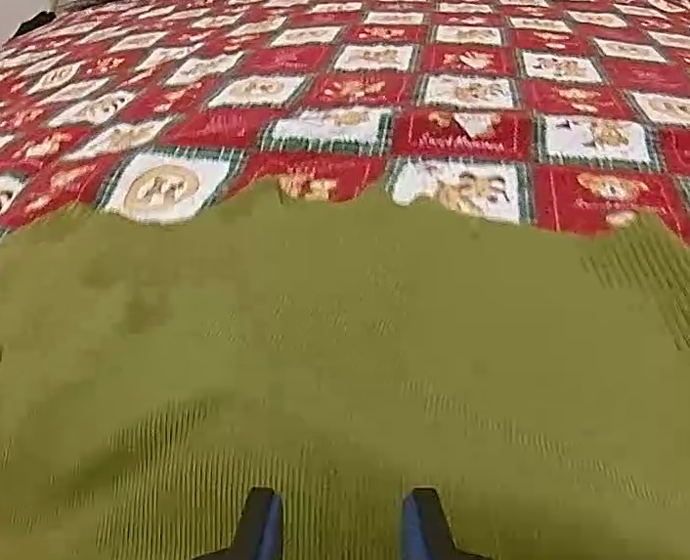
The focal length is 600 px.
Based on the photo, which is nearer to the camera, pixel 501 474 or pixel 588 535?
pixel 588 535

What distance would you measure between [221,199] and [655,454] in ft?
0.934

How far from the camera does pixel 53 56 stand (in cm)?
91.3

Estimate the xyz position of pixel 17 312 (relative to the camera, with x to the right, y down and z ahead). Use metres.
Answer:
(-0.147, 0.011, 0.243)

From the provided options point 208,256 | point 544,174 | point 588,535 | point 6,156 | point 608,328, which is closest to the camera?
point 588,535

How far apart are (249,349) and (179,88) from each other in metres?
0.435

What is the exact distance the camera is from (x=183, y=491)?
160 millimetres

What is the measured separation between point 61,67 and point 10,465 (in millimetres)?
792

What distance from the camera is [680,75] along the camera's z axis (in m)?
0.533

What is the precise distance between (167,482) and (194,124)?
365mm

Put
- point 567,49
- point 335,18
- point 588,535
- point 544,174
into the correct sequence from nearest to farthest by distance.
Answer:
point 588,535, point 544,174, point 567,49, point 335,18

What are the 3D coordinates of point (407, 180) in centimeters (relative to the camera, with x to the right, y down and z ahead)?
(3.7, -6.0, 36.0)

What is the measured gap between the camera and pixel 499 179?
0.356 metres

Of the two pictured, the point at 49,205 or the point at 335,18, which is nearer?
the point at 49,205

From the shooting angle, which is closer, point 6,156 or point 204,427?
point 204,427

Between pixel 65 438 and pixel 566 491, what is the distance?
0.513 feet

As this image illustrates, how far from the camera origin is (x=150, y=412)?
18.2 cm

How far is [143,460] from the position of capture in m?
0.169

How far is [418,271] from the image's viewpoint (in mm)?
260

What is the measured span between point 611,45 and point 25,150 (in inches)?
24.77

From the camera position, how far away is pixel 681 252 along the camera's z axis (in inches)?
9.18

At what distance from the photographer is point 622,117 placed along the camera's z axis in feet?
1.437

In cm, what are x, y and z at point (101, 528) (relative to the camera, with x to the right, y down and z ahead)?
(-7.1, 7.1, 15.4)
